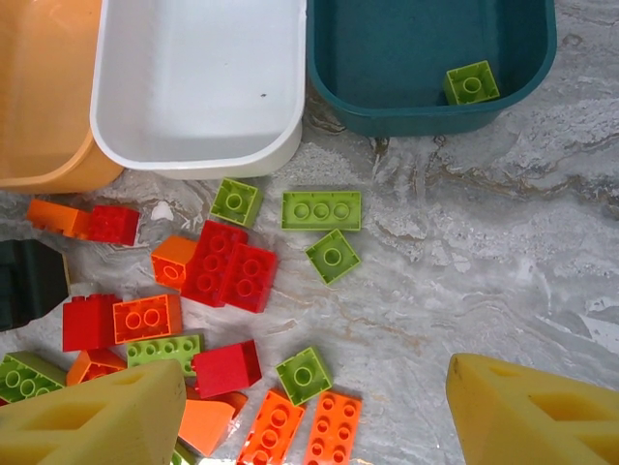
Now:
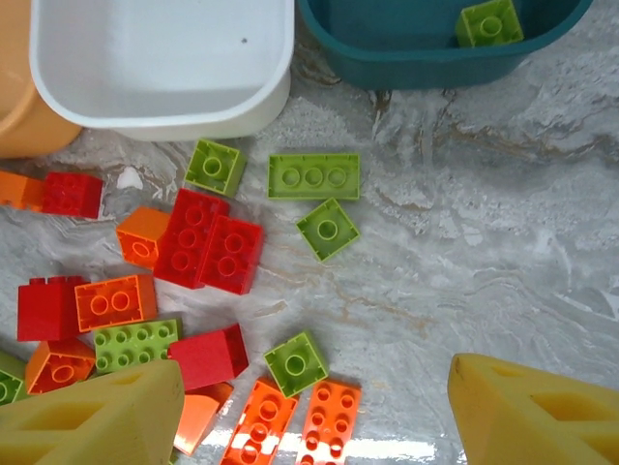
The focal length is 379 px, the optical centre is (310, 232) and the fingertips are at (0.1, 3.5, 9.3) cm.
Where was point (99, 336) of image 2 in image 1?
[131, 348]
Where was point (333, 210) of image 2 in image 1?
[337, 240]
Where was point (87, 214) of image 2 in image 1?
[125, 241]
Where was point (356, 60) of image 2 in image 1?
[356, 115]
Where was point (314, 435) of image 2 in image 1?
[319, 442]
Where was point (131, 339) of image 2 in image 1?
[159, 352]
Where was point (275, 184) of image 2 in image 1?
[287, 217]
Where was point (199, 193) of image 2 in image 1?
[222, 224]
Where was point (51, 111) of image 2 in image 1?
[103, 155]
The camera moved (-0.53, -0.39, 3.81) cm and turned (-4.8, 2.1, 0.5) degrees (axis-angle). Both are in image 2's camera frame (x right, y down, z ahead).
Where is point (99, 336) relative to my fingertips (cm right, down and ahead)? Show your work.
In image 1: (131, 348)
Lens distortion: small
Without the rotation = (131, 348) rotated by (4.8, -2.1, -0.5) degrees = (119, 317)
Disparity in x = 119 − 99 = 20 px
Pixels from centre = 119 − 310 = -191 px
Depth = (focal length × move right − pixels from centre × move ahead) / disparity = (379 × (-0.53) − (-191) × 3.81) / 20 = (-200.87 − (-727.71)) / 20 = 526.84 / 20 = 26.3 cm
Right of the camera ≈ -14.8 cm
Down from the camera ≈ 7.3 cm
Offset = (right, down, depth) − fingertips = (-14.8, 7.3, 26.3) − (0.1, 3.5, 9.3) = (-14.9, 3.8, 17.0) cm
Is that point where the fingertips would close? no
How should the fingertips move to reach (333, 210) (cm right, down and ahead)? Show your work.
In image 1: (337, 240)
Lens distortion: small
Without the rotation = (337, 240) rotated by (4.8, -2.1, -0.5) degrees = (323, 208)
Disparity in x = 323 − 333 = -10 px
Pixels from centre = 323 − 310 = 13 px
Depth = (focal length × move right − pixels from centre × move ahead) / disparity = (379 × (-0.53) − 13 × 3.81) / (-10) = (-200.87 − 49.53) / (-10) = -250.4 / (-10) = 25.0 cm
Right of the camera = (x − centre x) × depth / focal length = (333 − 310) × 25.0 / 379 = 1.5 cm
Down from the camera = (y − centre y) × depth / focal length = (210 − 232) × 25.0 / 379 = -1.5 cm
Offset = (right, down, depth) − fingertips = (1.5, -1.5, 25.0) − (0.1, 3.5, 9.3) = (1.4, -5.0, 15.7) cm
Is that point where the fingertips would close? no
